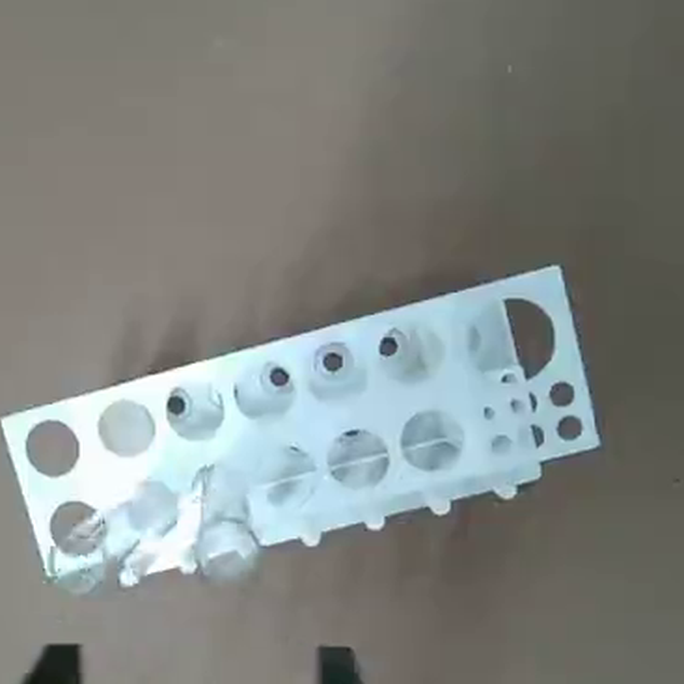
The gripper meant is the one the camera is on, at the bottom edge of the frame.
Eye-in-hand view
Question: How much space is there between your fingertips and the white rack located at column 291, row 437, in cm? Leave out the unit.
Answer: 13.5

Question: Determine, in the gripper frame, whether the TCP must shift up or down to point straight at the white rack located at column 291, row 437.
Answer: up

